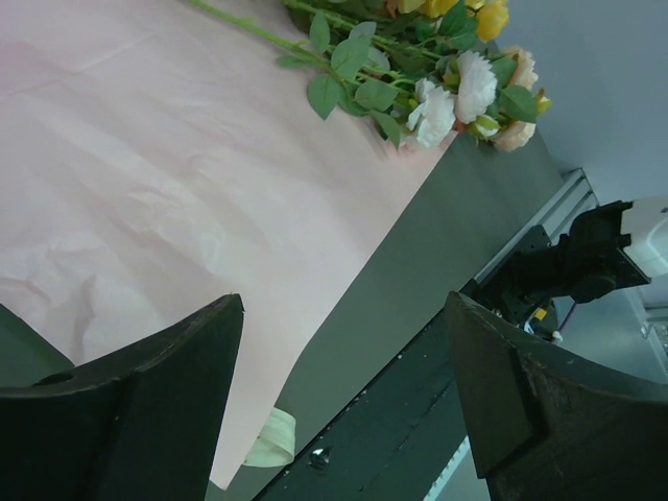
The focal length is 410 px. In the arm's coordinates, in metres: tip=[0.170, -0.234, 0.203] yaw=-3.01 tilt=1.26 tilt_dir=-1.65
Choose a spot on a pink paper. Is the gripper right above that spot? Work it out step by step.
Pink paper: pixel (174, 177)
Spot straight below the gripper: (202, 345)
Offset right in the image ~ -0.036 m
Offset up in the image ~ 0.122 m
Image right, in the arm's axes = (cos(yaw), sin(yaw)) = (cos(-3.01), sin(-3.01)) = (-0.991, -0.131)
Image up, in the arm's axes = (-sin(yaw), cos(yaw)) = (0.131, -0.991)
Move = offset right * image right + offset up * image up = -0.036 * (-0.991, -0.131) + 0.122 * (0.131, -0.991) = (0.052, -0.116) m
Goal = tip + move = (0.170, -0.234) + (0.052, -0.116) = (0.222, -0.350) m
Length of the move = sqrt(0.052**2 + (-0.116)**2) = 0.127 m
Lined up (within 0.02 m)? 0.127 >= 0.02, so no
